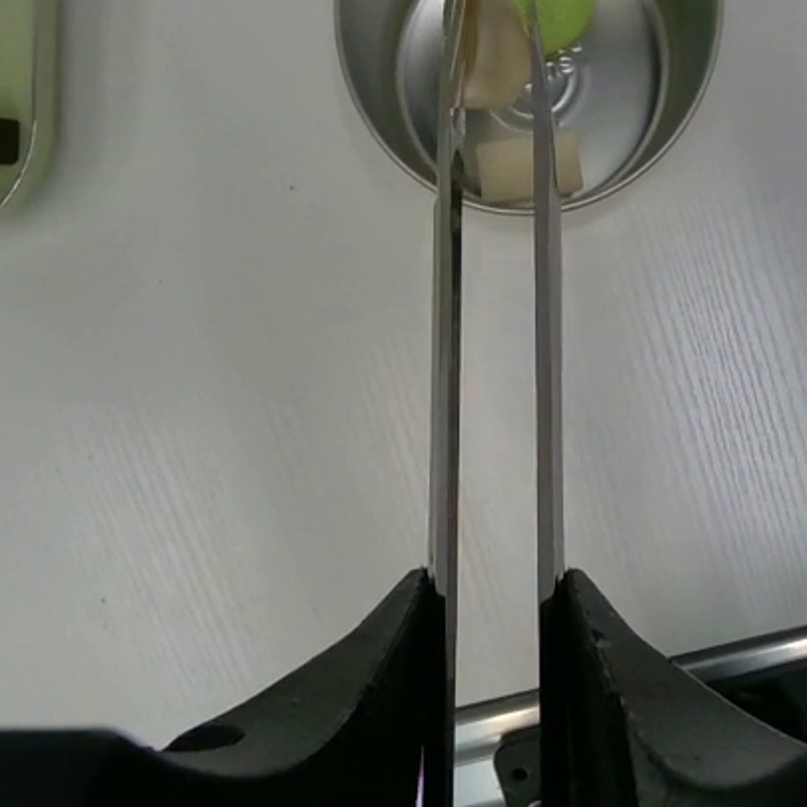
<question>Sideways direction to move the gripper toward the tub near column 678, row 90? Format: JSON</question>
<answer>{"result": "right"}</answer>
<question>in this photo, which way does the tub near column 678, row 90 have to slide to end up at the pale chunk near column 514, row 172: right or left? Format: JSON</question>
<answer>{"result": "left"}</answer>
